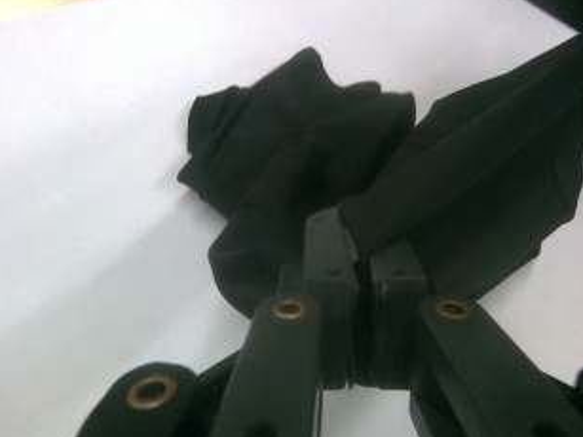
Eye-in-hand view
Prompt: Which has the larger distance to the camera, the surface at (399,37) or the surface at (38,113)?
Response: The surface at (399,37).

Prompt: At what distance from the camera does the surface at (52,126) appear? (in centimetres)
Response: 22.8 cm.

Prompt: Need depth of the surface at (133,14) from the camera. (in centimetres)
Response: 29.2 cm.

